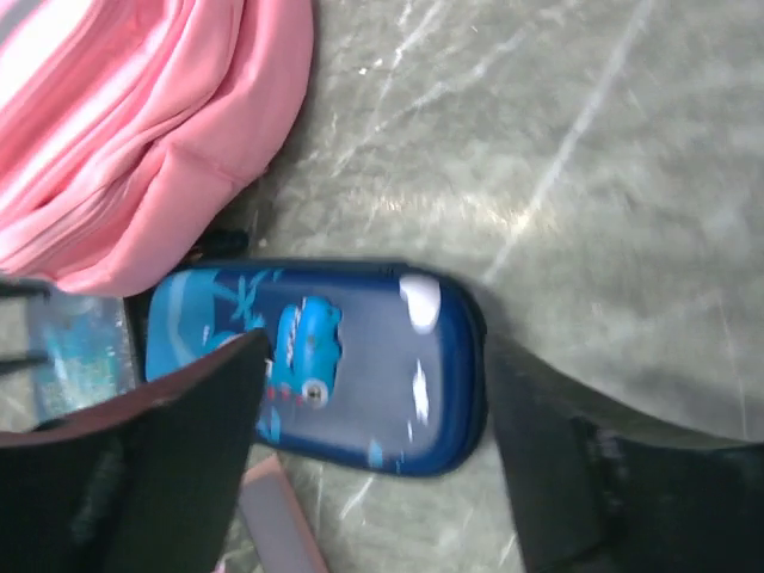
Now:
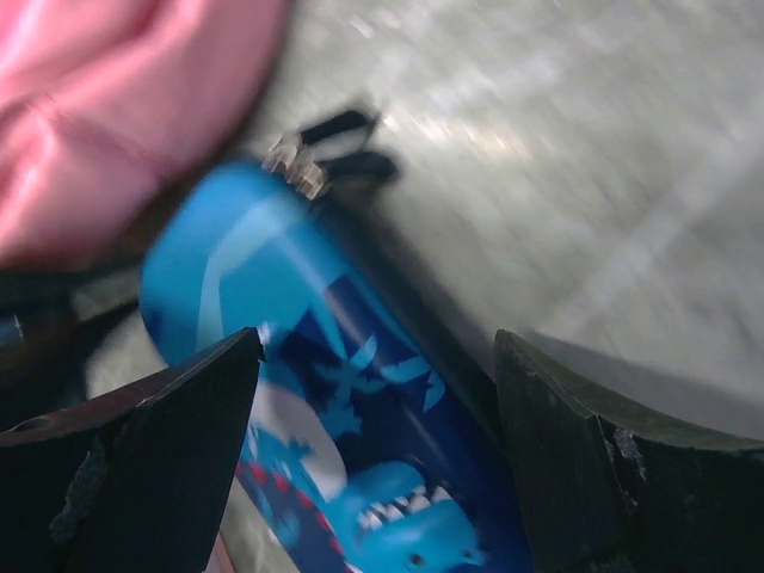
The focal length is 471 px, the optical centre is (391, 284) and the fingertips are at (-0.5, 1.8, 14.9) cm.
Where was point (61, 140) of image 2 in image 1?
[175, 164]
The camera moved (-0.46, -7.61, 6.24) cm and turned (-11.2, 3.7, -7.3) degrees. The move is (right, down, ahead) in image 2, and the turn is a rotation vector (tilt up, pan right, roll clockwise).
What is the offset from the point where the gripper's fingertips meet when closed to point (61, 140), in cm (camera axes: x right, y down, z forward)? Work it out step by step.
In image 1: (175, 164)
Lens distortion: small
Without the rotation = (175, 164) rotated by (11.2, -3.7, 7.3) degrees = (143, 21)
Disparity in y = 21 - 140 = -119 px
Pixels from centre = 21 - 284 = -263 px
Depth = (focal length · move down - pixels from centre · move ahead) / disparity = (471 · (-7.61) - (-263) · 6.24) / (-119) = (-3584.31 - (-1641.12)) / (-119) = -1943.19 / (-119) = 16.3 cm
Right of the camera ≈ -11.6 cm
Down from the camera ≈ -5.1 cm
Offset = (right, down, depth) - fingertips = (-11.6, -5.1, 16.3) - (-0.5, 1.8, 14.9) = (-11.1, -6.9, 1.4) cm
Is that point where the fingertips would close? no
